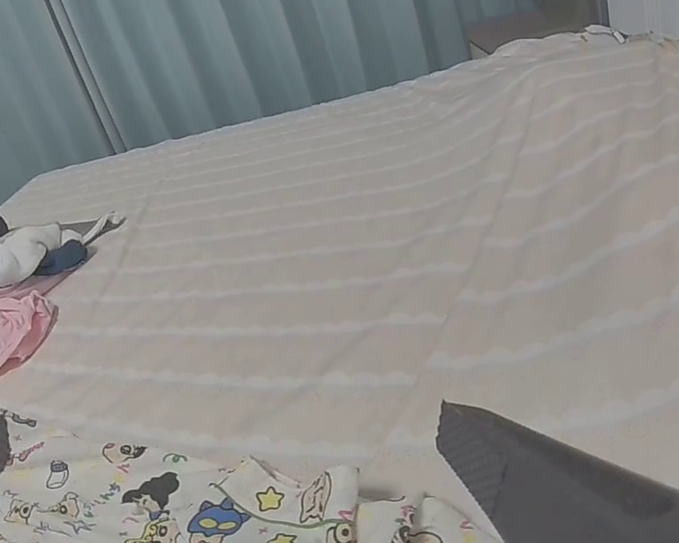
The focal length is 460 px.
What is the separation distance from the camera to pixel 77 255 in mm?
775

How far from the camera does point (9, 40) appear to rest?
53.24 inches

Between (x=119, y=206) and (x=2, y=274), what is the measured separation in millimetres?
399

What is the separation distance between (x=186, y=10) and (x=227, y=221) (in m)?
1.002

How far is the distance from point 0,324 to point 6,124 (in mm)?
1538

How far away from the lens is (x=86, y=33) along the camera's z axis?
1.368 m

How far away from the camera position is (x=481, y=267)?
0.531 metres

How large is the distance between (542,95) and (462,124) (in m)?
0.163

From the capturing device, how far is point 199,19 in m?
1.364

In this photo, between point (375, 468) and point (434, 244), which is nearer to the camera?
point (375, 468)

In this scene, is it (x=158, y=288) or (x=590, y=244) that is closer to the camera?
(x=590, y=244)

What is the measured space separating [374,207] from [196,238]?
0.315m

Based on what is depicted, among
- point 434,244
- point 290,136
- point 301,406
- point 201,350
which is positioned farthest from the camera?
point 290,136

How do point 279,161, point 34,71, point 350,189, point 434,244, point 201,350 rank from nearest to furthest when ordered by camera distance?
point 201,350 → point 434,244 → point 350,189 → point 279,161 → point 34,71

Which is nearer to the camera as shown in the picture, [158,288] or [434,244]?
[434,244]

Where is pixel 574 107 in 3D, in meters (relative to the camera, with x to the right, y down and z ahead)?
(0.353, -0.222, 0.633)

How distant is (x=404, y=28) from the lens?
1407mm

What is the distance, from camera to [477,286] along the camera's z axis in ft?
1.679

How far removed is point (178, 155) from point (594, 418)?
116.5cm

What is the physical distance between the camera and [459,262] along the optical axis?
55.8 centimetres

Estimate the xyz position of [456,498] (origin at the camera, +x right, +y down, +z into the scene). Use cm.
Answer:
(9.4, 17.1, 34.5)

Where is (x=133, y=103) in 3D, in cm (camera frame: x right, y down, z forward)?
(-77.4, -63.8, 154.9)

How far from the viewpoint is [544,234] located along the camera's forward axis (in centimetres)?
52.2
